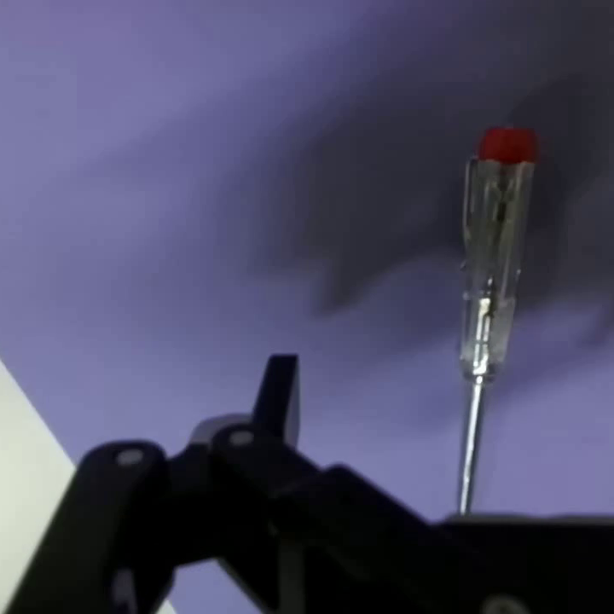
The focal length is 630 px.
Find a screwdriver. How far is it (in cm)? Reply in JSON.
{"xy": [493, 239], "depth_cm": 18.1}
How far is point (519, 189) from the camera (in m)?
0.17
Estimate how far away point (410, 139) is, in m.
0.18
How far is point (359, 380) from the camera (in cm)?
20.5
